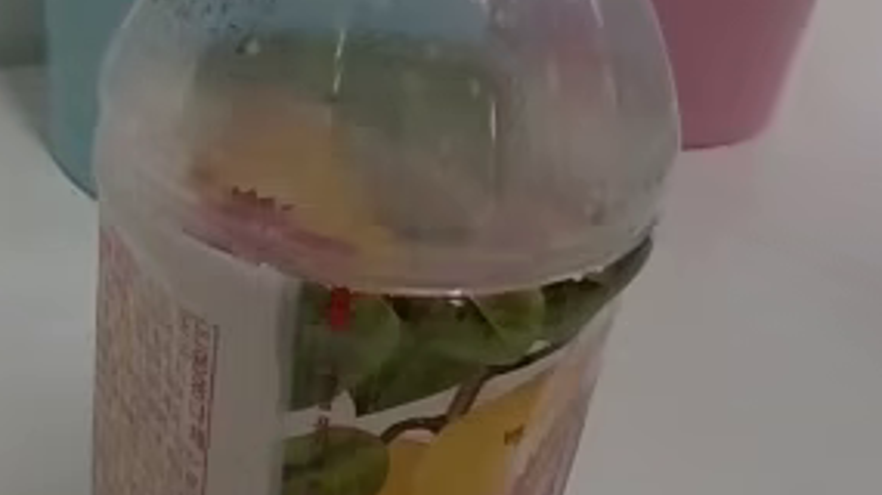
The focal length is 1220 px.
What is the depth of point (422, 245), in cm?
12.1
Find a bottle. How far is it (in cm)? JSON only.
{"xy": [376, 187], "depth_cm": 12.0}
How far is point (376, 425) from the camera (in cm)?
13.1
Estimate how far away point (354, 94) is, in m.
0.12
